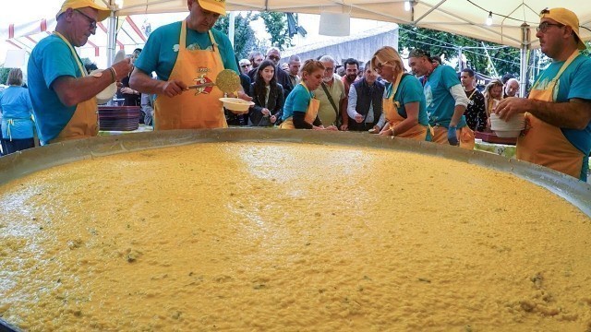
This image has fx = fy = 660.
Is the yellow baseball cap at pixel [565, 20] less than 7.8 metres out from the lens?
yep
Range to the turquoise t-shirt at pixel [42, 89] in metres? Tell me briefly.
3.3 metres.
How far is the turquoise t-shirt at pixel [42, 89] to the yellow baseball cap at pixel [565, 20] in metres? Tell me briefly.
2.7 metres
